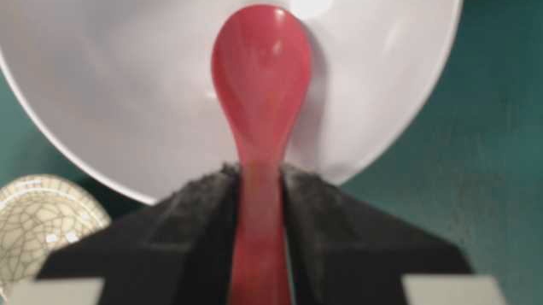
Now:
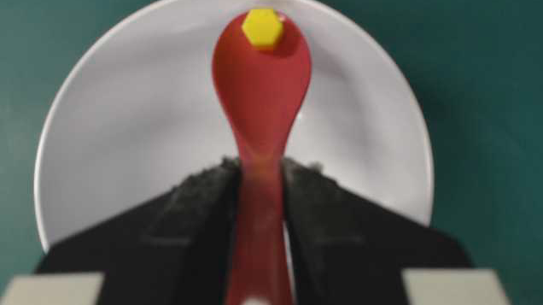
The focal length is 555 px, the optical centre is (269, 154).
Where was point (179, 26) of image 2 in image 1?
out of view
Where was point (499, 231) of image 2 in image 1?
[527, 29]
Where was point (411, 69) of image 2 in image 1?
out of view
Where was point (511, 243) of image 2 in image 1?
[539, 43]
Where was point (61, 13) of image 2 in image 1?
out of view
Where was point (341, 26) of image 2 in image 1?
out of view
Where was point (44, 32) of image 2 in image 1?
out of view
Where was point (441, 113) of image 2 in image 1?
out of view
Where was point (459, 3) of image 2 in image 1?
out of view
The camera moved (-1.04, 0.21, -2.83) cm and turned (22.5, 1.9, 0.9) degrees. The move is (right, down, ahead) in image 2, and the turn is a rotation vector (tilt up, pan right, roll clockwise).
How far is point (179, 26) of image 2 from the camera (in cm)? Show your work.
Match in image 1: out of view, so can't triangulate
Depth by eye ≈ 24.1 cm
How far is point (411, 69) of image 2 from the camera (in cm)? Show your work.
Match in image 1: out of view, so can't triangulate
Depth by eye ≈ 28.1 cm
